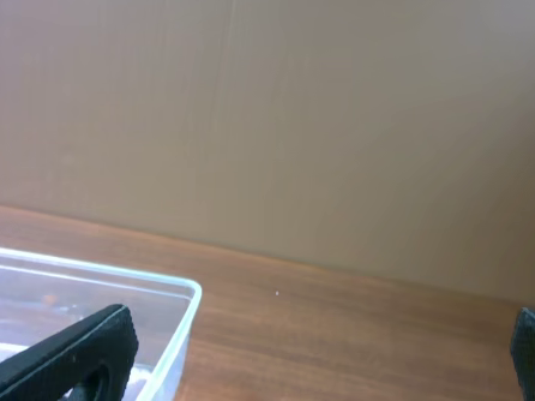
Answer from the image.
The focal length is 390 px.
Query: What is the lateral distance, with direction, from the gripper tips to the container at pixel (20,293)? (Unit: m) Answer in JSON. Count left as positive.
Result: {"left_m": 0.281}
Query: Suppose you drive the end effector forward by 0.16 m. Would you still come up short of the container at pixel (20,293)? Answer in JSON.
Result: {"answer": true}
